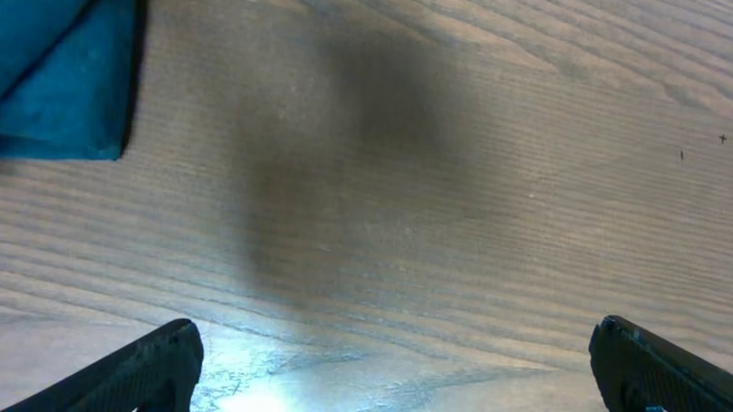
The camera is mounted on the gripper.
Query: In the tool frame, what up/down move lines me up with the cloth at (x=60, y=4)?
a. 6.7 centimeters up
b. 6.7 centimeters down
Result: a
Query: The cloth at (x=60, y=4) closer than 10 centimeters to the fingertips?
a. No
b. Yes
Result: a
